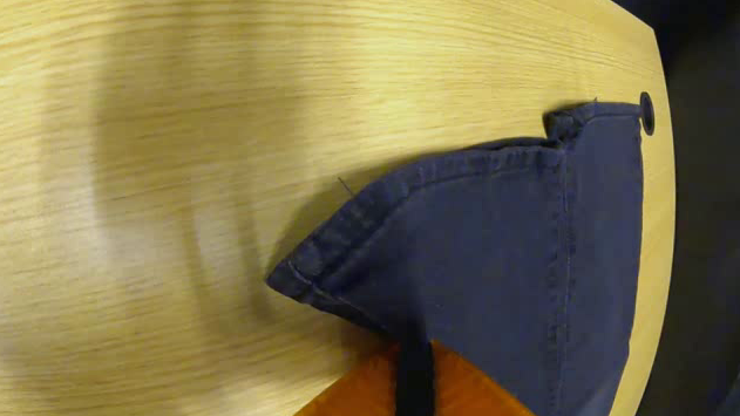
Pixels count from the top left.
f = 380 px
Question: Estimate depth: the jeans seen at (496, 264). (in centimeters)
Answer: 18.5

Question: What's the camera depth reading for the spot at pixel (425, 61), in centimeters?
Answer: 15.7

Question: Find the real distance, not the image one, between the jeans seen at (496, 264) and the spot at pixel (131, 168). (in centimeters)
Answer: 17.1

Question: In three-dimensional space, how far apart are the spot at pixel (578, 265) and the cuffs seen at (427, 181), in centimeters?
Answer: 15.9

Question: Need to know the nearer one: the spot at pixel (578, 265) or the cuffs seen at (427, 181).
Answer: cuffs seen at (427, 181)

